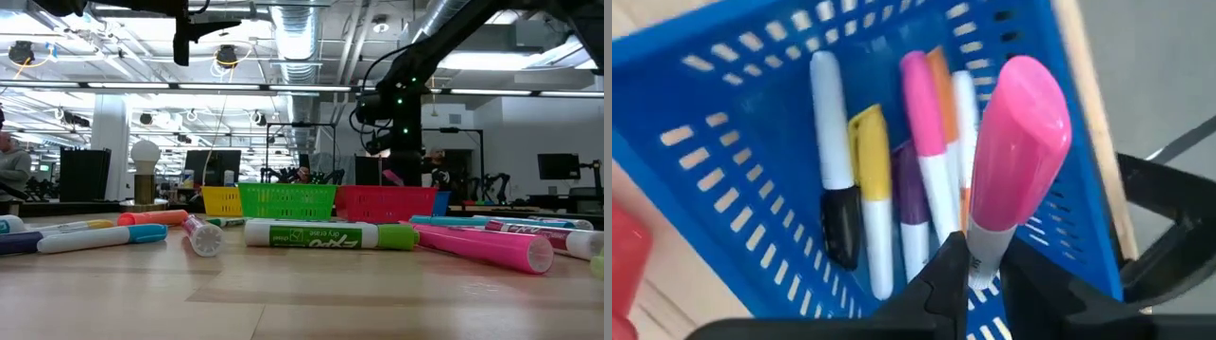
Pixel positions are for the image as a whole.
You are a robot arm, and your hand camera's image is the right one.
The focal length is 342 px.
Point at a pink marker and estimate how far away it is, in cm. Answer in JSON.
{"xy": [1017, 142], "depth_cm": 5.9}
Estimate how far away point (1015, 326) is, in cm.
8.6
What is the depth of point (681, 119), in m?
0.095
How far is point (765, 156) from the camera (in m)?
0.132
